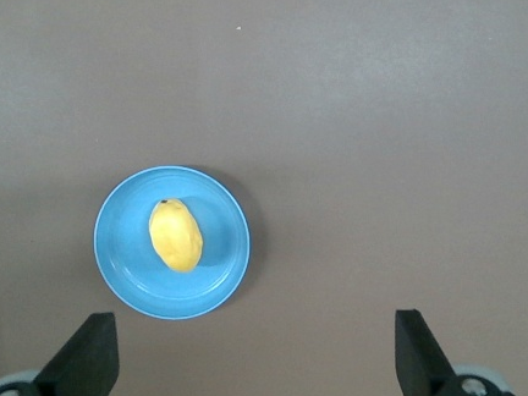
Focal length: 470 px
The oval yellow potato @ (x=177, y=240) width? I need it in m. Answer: 0.053
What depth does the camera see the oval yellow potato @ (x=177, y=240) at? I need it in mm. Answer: 545
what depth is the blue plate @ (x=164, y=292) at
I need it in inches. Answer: 24.0
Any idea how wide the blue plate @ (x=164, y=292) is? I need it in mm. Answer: 195
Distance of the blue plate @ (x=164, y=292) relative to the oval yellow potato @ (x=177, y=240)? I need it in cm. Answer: 10.9
